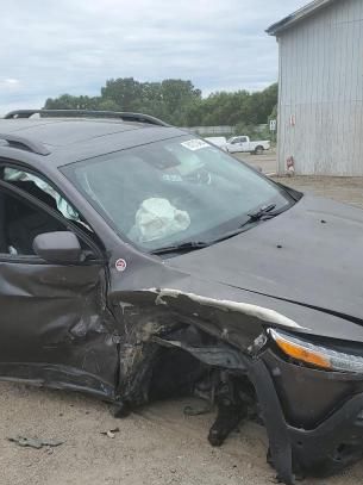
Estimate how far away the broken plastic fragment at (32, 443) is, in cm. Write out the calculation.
Opposite edges: (7, 439), (60, 445)
Actual size ≈ 30.7 cm
Size in the image = √((60 − 7)² + (445 − 439)²) = 53 px
Focal length ≈ 610 px
Depth = focal length × actual size / size in the image = 610 × 30.7 / 53 = 353.3 cm
